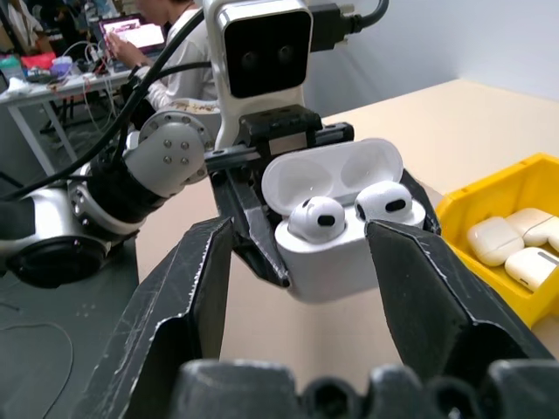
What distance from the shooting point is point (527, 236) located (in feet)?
1.09

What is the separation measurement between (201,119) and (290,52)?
0.10 metres

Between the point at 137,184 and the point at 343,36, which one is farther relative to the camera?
the point at 137,184

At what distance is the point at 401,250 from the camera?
0.268 feet

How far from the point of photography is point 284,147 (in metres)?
0.17

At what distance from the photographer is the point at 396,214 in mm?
116

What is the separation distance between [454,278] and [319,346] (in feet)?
0.81

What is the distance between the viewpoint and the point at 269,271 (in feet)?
0.39

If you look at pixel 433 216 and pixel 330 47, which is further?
pixel 330 47

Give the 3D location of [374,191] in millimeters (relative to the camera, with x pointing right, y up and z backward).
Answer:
(33, 6, -114)

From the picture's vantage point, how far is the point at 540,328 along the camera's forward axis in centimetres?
27.3

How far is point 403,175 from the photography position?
0.15 m

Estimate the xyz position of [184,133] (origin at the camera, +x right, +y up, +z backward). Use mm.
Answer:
(-62, 52, -237)

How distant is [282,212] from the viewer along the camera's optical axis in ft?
0.40

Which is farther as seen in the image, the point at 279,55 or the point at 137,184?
the point at 137,184

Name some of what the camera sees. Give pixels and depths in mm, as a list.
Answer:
- small glossy white rounded case (330, 269): 113 mm

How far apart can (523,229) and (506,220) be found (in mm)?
19

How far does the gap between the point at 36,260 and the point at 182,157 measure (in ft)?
0.43
